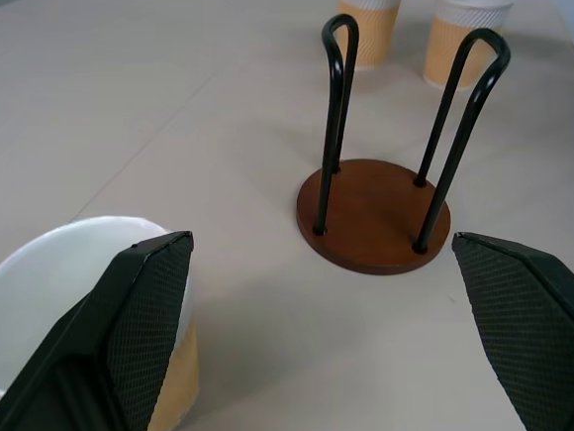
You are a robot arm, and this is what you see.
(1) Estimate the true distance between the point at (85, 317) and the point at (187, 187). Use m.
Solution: Somewhere around 0.244 metres.
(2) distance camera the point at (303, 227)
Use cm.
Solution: Maybe 25.9 centimetres.
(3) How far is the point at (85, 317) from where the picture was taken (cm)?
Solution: It's about 6.2 centimetres away.
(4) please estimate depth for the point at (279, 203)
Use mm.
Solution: It's about 287 millimetres away.
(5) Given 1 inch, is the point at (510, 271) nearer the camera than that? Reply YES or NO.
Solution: NO
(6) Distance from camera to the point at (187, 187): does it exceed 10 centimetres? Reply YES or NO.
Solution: YES
